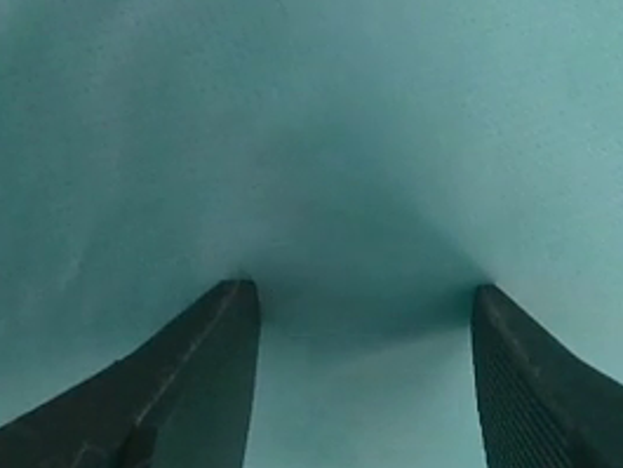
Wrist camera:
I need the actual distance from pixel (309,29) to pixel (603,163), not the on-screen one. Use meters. 0.055 metres
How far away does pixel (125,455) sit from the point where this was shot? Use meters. 0.082 metres
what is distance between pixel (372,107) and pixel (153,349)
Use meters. 0.054 metres
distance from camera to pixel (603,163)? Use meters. 0.152 metres
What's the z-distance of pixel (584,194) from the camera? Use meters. 0.153 metres
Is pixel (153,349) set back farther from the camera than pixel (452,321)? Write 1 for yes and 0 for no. 0
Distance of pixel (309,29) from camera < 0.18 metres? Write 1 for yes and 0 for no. 1
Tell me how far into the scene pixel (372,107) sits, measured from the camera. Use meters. 0.143 metres
